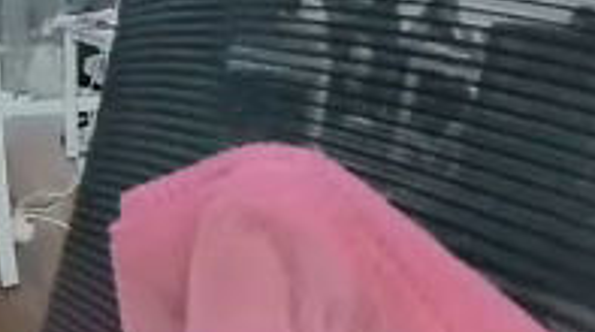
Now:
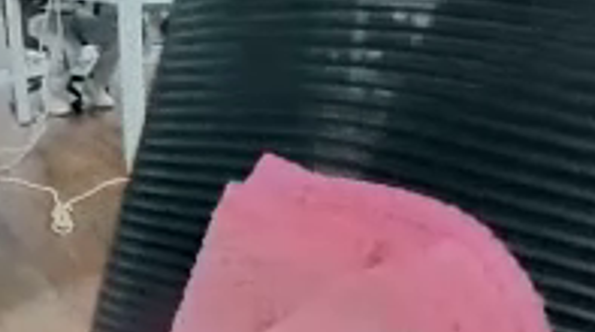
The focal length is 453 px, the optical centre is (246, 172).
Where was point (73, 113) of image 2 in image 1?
hidden
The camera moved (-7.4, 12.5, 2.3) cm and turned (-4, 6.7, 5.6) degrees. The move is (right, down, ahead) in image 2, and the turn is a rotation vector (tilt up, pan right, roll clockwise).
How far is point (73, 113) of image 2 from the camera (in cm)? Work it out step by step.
Same point in image 1: hidden, so can't triangulate
Depth ≈ 244.9 cm
